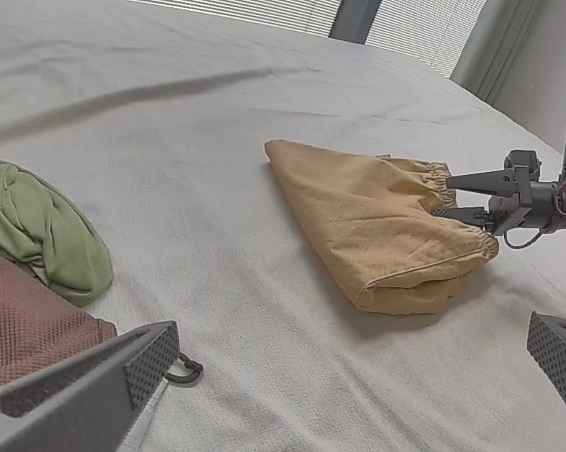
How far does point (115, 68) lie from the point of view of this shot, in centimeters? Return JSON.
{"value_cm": 55.1}
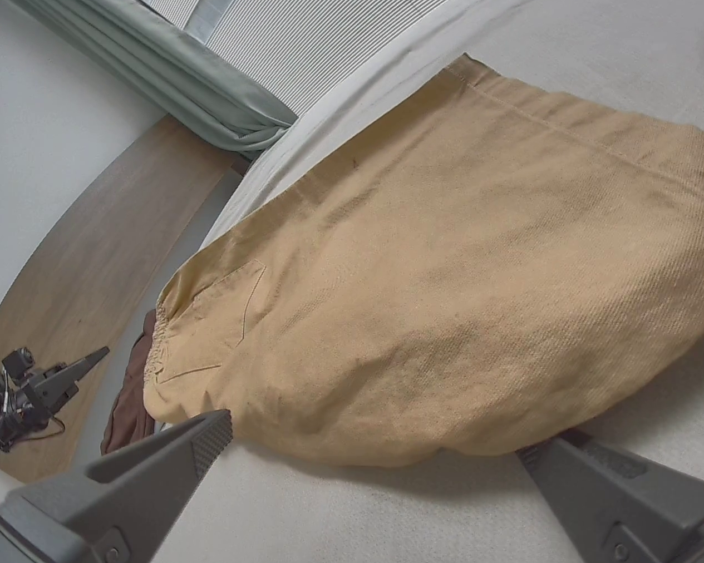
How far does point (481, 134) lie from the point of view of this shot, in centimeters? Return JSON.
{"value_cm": 14.5}
